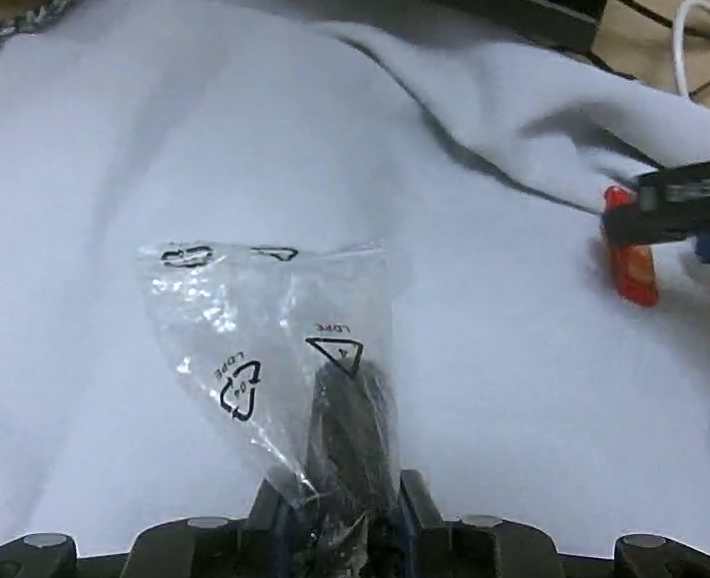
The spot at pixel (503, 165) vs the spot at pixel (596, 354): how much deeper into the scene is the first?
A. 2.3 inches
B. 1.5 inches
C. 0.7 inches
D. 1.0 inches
A
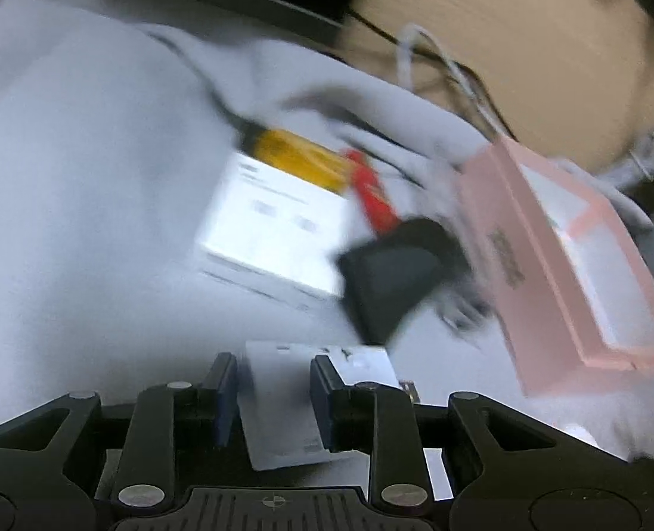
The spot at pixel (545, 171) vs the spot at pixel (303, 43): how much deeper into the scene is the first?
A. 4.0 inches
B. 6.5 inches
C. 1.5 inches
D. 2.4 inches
A
